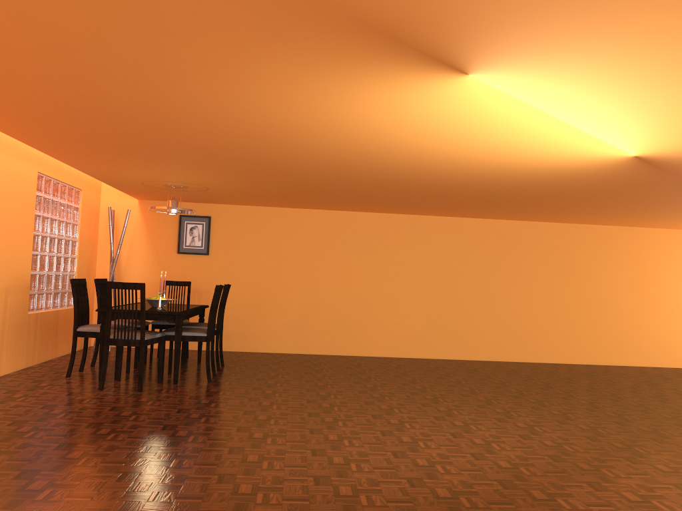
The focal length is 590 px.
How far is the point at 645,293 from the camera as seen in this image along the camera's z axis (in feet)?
23.9

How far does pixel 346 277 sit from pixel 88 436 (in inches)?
165

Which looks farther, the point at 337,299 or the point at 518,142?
the point at 337,299

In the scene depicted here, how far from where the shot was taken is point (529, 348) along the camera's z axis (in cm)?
716

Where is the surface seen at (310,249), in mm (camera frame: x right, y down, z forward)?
(-367, -75, 6998)

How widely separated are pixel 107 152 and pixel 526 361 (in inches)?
209

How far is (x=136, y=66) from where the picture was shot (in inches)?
94.2

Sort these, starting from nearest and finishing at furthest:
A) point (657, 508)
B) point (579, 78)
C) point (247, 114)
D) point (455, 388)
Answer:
point (579, 78), point (657, 508), point (247, 114), point (455, 388)

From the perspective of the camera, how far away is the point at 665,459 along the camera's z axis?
3.20 meters

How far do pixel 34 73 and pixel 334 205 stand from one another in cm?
420

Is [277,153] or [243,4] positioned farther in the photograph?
[277,153]

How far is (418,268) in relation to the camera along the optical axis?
7.09 meters

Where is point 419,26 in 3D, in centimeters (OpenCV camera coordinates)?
(25, -74, 190)

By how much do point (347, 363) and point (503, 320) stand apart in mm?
2108

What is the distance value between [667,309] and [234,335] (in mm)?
5292

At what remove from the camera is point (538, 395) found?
4.95 m

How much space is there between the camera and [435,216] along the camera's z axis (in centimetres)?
713

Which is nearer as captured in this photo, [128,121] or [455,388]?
[128,121]

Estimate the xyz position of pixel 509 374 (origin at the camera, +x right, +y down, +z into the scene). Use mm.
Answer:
(1721, 1223, 6044)

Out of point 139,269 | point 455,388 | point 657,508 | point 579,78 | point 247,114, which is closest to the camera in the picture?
point 579,78

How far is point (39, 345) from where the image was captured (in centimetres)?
539

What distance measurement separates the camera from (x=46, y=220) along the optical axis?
544 centimetres

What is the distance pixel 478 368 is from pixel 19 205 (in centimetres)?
472
